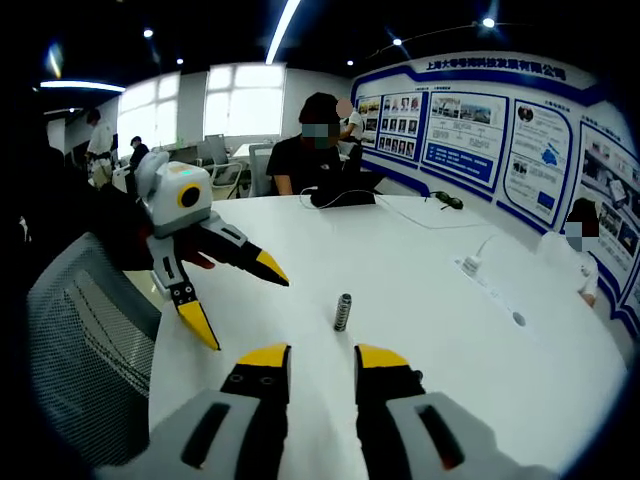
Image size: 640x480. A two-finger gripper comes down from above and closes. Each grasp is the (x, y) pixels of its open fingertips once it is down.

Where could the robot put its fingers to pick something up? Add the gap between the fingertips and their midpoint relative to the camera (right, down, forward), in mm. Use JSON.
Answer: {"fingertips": [[327, 309], [356, 319]], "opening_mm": 38, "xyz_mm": [23, 82, 245]}

